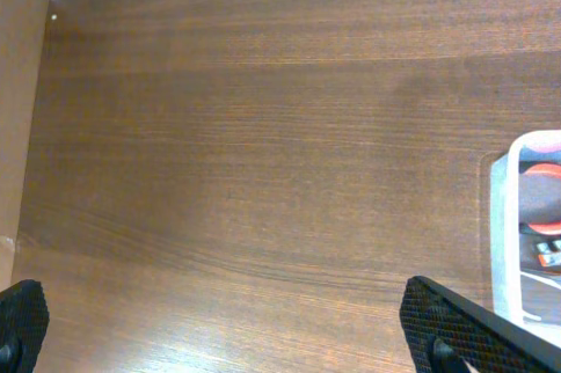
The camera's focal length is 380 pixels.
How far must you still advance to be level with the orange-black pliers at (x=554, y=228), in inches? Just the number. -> 8.9
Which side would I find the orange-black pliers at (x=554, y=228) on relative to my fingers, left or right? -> right
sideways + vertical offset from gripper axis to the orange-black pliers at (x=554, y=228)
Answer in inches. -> right 12.5, down 5.6
